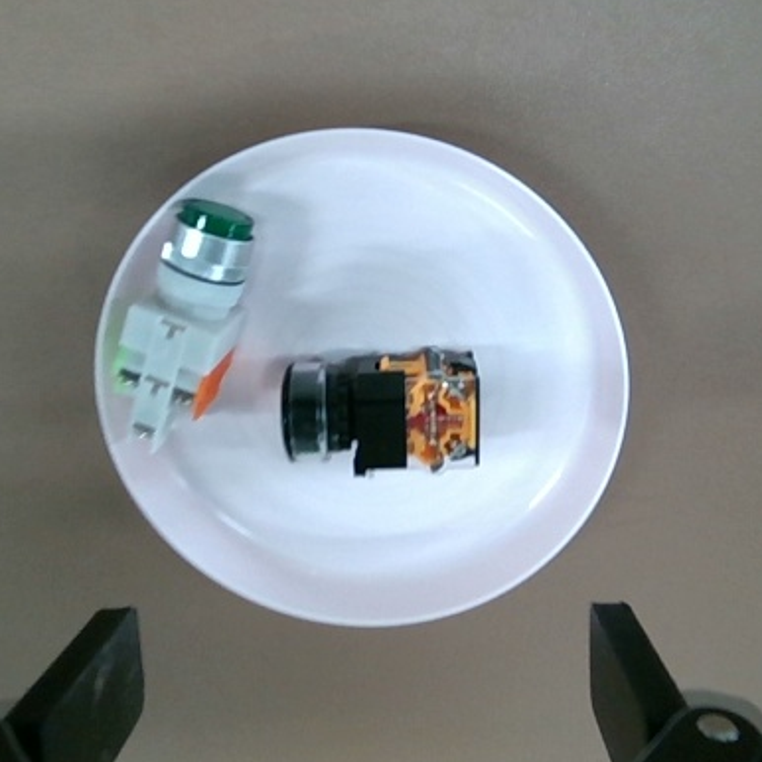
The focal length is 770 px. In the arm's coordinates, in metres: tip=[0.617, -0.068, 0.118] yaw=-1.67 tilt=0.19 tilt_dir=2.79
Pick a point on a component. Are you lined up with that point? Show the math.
Component: at (399, 405)
Going straight down, the gripper lands at: (394, 427)
Error right in the picture ≈ 0.002 m
Error up in the picture ≈ 0.008 m
Picture right, in the arm's axes = (cos(yaw), sin(yaw)) = (cos(-1.67), sin(-1.67)) = (-0.099, -0.995)
Picture up, in the arm's axes = (-sin(yaw), cos(yaw)) = (0.995, -0.099)
Move = error right × picture right + error up × picture up = 0.002 × (-0.099, -0.995) + 0.008 × (0.995, -0.099) = (0.008, -0.003) m
New position = tip + move = (0.617, -0.068) + (0.008, -0.003) = (0.625, -0.071) m
Length of the move = √(0.008² + (-0.003)²) = 0.009 m
Lined up (within 0.02 m)? 0.009 < 0.02, so yes
